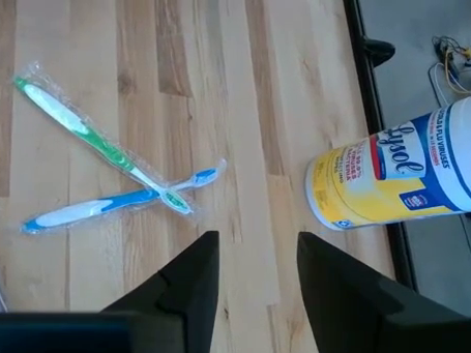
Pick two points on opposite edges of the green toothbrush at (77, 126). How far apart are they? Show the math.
Real size ≈ 19.1 cm
Opposite edges: (15, 78), (188, 213)
Size in pixels = √((188 − 15)² + (213 − 78)²) = 219 px
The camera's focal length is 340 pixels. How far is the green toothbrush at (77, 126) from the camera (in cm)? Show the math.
Distance from the camera = focal length × real size ÷ size in pixels = 340 × 19.1 ÷ 219 = 29.7 cm
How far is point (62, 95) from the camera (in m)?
0.301
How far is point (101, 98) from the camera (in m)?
0.320
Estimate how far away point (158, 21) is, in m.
0.374
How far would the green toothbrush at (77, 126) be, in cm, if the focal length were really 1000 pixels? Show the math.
Distance from the camera = focal length × real size ÷ size in pixels = 1000 × 19.1 ÷ 219 = 87.2 cm
